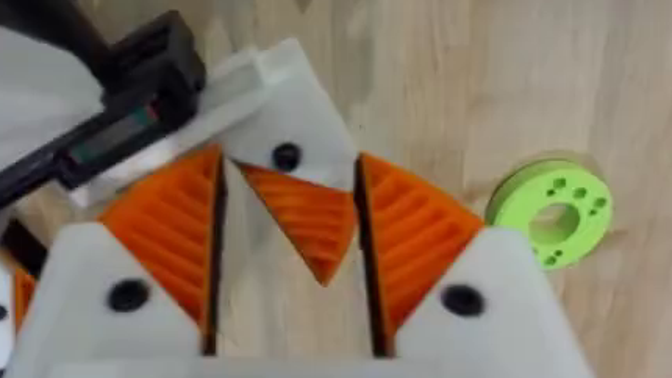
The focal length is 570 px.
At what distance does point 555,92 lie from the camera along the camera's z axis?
403 millimetres

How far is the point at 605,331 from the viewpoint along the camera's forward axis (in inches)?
20.91

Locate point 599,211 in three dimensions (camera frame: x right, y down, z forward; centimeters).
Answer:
(19.0, 1.5, 43.6)

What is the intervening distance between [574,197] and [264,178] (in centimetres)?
29.7

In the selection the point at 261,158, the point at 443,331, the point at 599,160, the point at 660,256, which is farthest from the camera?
the point at 660,256

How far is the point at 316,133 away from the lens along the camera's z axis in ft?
0.628

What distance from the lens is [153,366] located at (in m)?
0.113

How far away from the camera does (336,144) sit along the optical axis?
19.5cm

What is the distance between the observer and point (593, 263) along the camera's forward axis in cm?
48.8

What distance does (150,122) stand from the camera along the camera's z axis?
16.4cm

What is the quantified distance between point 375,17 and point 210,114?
21.5cm

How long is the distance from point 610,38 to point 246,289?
314mm

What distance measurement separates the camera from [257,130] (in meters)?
0.187

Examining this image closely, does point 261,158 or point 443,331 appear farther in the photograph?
point 261,158

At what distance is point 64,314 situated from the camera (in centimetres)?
12.5

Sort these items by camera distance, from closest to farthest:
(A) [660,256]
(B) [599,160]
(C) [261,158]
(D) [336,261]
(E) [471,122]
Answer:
(C) [261,158]
(D) [336,261]
(E) [471,122]
(B) [599,160]
(A) [660,256]

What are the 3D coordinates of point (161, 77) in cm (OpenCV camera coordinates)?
(-5.1, -3.3, 16.3)

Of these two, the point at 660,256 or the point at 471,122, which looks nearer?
the point at 471,122

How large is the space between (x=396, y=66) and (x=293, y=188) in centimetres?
19.2

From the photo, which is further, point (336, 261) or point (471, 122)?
point (471, 122)

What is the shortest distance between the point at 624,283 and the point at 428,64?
27.0 centimetres

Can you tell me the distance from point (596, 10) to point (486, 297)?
310 millimetres

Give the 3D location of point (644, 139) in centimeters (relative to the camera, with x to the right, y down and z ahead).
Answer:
(22.2, -3.7, 43.4)
